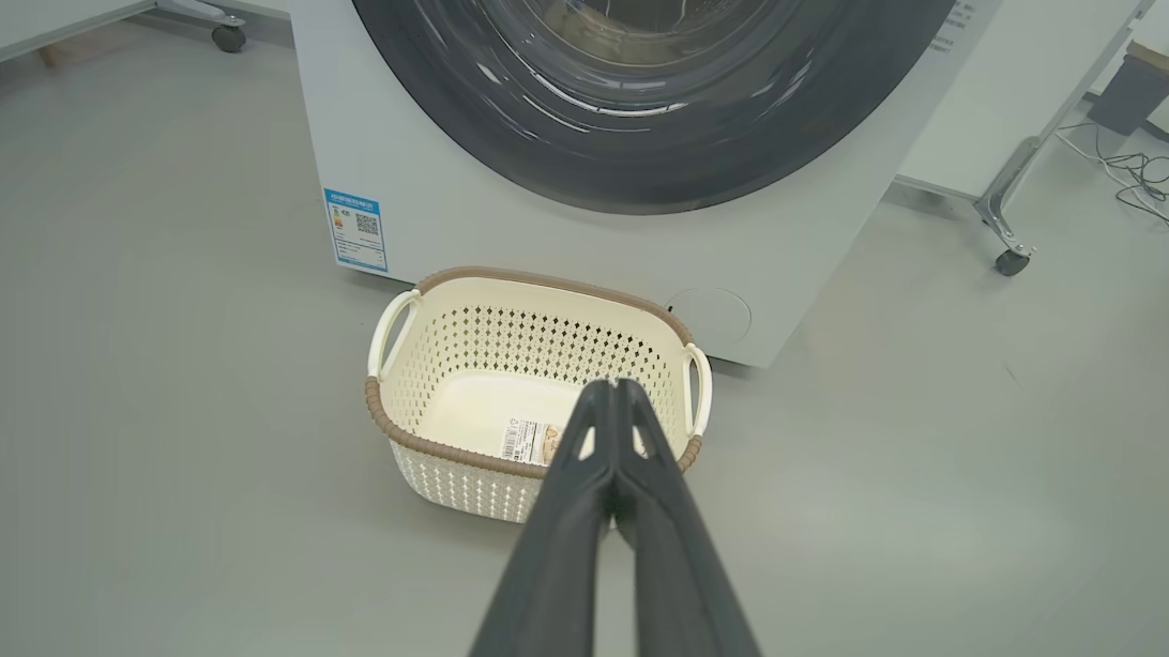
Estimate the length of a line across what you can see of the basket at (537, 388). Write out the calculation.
Physical span ≈ 24.5 cm
Edges: (511, 520), (560, 280)
Span in pixels = sqrt((560 - 511)^2 + (520 - 280)^2) = 245 px
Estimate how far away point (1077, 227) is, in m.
1.397
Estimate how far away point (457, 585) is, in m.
0.472
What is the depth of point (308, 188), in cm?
83.5
